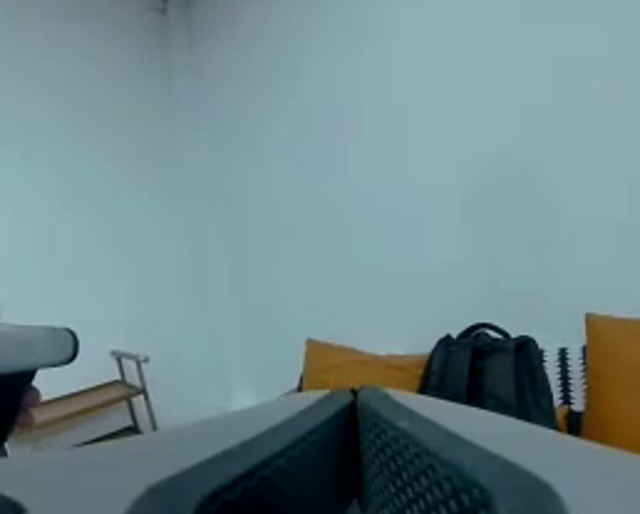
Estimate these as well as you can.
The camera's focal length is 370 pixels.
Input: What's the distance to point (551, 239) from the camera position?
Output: 89.8 centimetres
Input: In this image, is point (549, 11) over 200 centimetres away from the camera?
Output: no
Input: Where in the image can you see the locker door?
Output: not visible
